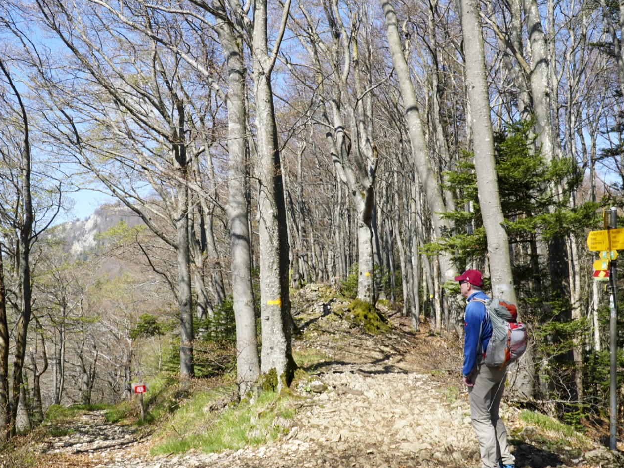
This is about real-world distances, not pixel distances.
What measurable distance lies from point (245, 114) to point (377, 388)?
5.49 meters

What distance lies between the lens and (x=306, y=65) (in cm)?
976

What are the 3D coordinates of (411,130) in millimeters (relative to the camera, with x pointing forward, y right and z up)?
(8552, 1880, 1964)

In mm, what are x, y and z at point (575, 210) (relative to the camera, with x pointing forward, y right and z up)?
(6567, 3820, 342)

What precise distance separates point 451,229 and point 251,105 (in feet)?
28.2

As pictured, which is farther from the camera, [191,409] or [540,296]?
[191,409]

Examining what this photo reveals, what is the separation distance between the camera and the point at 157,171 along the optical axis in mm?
10609

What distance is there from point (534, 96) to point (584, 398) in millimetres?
5324

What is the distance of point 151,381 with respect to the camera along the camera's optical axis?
1695cm

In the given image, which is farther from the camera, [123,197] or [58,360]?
[58,360]

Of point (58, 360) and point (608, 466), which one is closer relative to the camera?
point (608, 466)

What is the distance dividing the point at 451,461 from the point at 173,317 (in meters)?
15.5

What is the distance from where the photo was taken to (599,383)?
9.03 metres

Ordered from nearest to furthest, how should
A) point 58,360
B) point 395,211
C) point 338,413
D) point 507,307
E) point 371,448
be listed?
point 507,307 < point 371,448 < point 338,413 < point 58,360 < point 395,211

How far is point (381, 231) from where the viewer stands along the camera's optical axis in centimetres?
2817

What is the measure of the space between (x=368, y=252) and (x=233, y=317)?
14.1 feet

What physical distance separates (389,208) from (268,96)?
19829 mm

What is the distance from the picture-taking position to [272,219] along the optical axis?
294 inches

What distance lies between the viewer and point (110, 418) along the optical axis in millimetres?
15193

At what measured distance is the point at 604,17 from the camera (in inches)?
372

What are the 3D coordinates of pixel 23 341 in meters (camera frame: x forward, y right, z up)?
(9.90, -6.46, -2.40)

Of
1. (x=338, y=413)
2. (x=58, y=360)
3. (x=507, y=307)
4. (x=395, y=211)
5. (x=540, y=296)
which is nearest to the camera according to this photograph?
(x=507, y=307)

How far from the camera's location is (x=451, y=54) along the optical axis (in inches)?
548
